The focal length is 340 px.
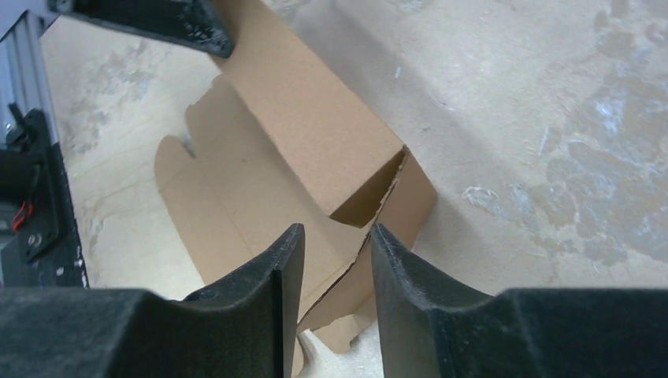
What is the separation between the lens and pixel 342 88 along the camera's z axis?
0.172 meters

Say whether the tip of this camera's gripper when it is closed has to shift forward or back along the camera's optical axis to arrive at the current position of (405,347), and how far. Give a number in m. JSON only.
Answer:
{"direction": "back", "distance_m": 0.076}

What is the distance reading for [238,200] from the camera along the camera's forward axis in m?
0.300

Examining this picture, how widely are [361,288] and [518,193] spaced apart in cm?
11.6

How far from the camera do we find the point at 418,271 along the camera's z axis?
0.091 m

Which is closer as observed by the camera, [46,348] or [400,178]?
[46,348]

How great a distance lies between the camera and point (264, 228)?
283 millimetres

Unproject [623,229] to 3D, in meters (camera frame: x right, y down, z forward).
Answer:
(0.158, 0.020, 0.189)

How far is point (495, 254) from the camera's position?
0.697 ft

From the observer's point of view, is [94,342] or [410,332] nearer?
[94,342]

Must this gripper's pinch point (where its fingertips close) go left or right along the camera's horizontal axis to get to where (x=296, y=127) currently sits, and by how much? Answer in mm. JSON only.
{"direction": "left", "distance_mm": 21}

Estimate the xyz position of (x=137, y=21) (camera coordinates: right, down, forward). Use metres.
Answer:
(-0.109, -0.093, 0.182)

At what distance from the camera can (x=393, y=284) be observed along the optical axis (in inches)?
3.44

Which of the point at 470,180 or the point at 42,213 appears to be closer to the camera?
the point at 470,180

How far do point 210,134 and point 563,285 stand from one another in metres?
0.306

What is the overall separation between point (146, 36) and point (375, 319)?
22.3 cm

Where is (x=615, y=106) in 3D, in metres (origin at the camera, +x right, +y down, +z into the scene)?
(0.164, -0.052, 0.201)

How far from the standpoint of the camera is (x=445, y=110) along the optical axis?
242 mm

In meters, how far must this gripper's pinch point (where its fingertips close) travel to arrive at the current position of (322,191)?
0.022

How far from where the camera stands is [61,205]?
15.57 inches

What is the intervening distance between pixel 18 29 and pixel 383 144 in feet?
2.210

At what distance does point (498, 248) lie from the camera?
8.37 inches

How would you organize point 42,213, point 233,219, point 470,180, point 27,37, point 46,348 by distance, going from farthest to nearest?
point 27,37, point 42,213, point 233,219, point 470,180, point 46,348

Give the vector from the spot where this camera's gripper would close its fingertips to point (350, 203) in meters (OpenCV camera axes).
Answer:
(0.006, -0.011, 0.010)

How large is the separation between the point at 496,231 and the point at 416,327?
174mm

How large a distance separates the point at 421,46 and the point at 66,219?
42.3cm

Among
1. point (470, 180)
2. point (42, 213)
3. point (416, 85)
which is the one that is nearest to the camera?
point (470, 180)
